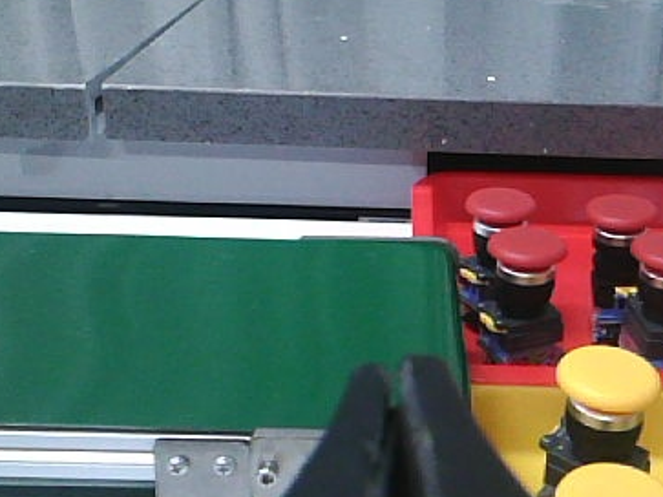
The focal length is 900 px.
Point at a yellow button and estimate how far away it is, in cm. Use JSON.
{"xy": [603, 379], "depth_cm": 33.1}
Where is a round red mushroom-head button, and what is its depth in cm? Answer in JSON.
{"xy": [530, 251], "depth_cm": 42.5}
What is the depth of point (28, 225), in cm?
61.7
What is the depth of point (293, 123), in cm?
60.2
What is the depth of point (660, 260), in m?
0.421
